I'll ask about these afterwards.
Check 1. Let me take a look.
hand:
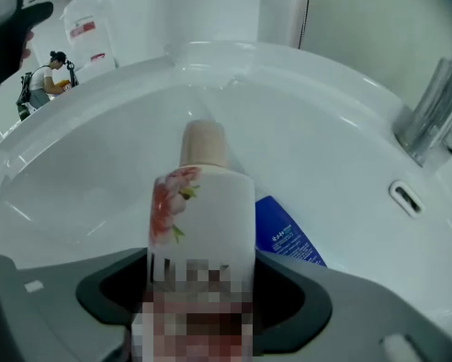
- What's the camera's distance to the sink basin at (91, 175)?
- Approximately 0.132 meters.
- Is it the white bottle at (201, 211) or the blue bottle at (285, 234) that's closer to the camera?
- The white bottle.
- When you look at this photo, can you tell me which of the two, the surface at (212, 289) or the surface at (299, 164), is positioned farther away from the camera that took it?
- The surface at (299, 164).
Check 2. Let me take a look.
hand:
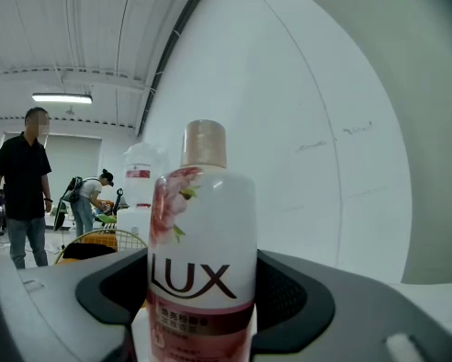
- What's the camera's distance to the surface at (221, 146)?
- Approximately 0.101 meters.
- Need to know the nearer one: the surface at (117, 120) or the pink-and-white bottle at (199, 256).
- The pink-and-white bottle at (199, 256).
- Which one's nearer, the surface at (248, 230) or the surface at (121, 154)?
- The surface at (248, 230).
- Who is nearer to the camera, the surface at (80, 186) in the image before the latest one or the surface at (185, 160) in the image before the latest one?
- The surface at (185, 160) in the image before the latest one.
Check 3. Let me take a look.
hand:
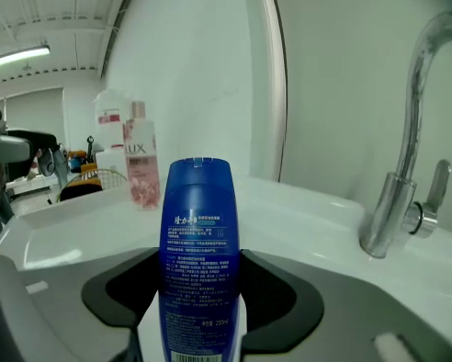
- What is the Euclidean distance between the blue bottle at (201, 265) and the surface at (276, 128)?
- Approximately 0.370 meters.
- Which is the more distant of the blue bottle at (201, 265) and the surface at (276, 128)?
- The surface at (276, 128).
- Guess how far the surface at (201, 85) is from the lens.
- Approximately 0.350 meters.
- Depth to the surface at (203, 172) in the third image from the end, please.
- Approximately 0.082 meters.
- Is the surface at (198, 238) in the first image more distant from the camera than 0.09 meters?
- No.
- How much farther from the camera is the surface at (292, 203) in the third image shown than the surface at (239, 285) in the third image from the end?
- 0.194 meters.
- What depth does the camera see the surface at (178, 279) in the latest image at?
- Approximately 0.081 meters.
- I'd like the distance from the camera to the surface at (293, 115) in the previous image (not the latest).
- Approximately 0.222 meters.
